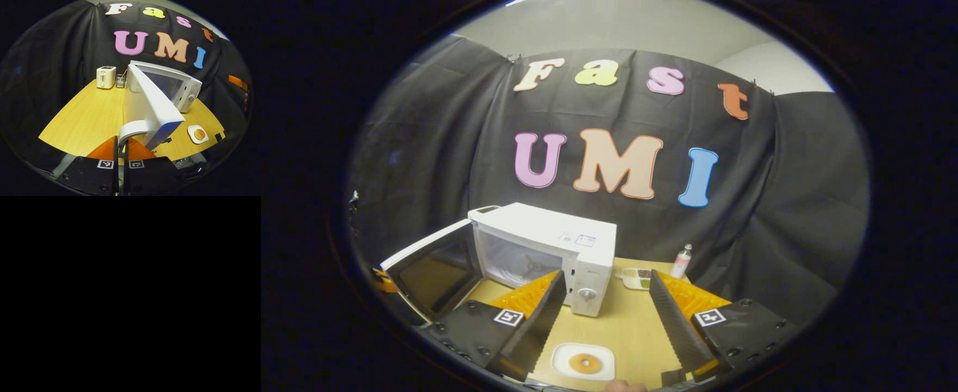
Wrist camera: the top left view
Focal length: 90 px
Prompt: How much distance separates the camera from the spot at x=180, y=80, in cm?
Response: about 42.0cm

Prompt: Give me the direct distance from the spot at x=103, y=83 to the white microwave at x=182, y=84. Use cm.
Response: about 50.7cm

Prompt: distance camera the spot at x=68, y=68
Use cm.
Response: about 55.4cm

Prompt: nearer the camera? the spot at x=184, y=70 or the white microwave at x=182, y=84
Response: the white microwave at x=182, y=84

Prompt: Find the distance between the spot at x=68, y=68 and the white toaster at x=105, y=77. Use cm.
Response: about 36.7cm

Prompt: The spot at x=70, y=129: more than 50cm from the lens or not? (yes/no)
Response: no

Prompt: For this image, determine the depth of the white toaster at x=105, y=77. Use cm.
Response: about 55.9cm

Prompt: In three-dimensional space, how far apart are the spot at x=184, y=70 and the spot at x=66, y=83, in cm?
Response: about 109.7cm

